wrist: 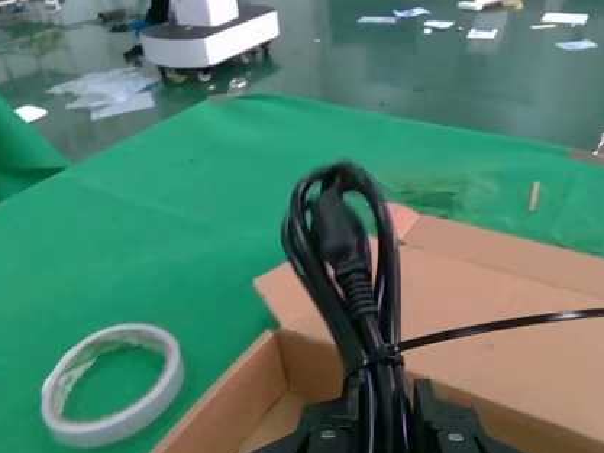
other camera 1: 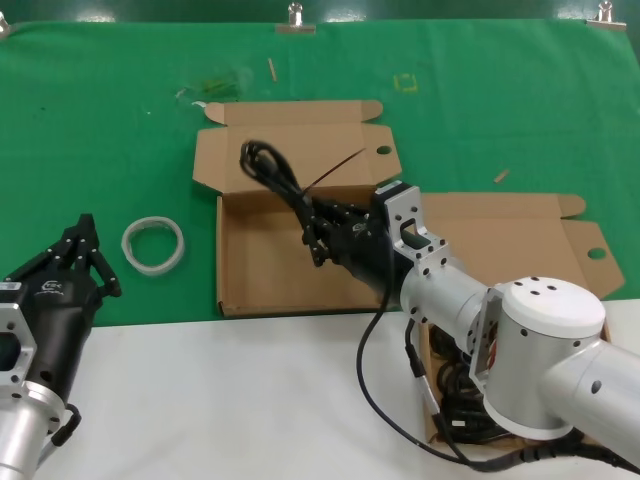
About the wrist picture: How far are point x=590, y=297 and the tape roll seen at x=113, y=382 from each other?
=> 0.350m
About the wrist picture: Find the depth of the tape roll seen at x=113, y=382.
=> 0.417m
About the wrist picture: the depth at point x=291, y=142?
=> 0.699m
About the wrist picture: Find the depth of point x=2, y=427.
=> 0.398m
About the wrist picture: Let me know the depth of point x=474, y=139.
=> 0.645m
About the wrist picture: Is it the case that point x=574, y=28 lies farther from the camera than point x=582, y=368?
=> yep
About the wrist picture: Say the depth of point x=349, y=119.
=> 0.734m
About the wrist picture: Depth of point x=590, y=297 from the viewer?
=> 0.410m
